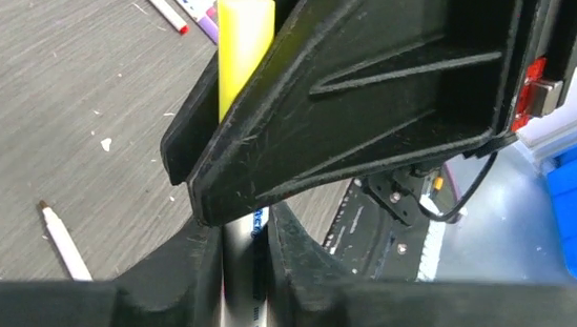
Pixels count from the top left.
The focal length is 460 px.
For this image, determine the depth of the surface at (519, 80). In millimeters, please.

114

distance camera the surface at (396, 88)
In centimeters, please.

11.6

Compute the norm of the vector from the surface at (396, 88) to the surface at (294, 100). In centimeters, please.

3.1

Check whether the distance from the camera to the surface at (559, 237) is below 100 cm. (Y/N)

Y.

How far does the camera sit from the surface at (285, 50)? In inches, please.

3.8

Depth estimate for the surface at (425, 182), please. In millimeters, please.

557

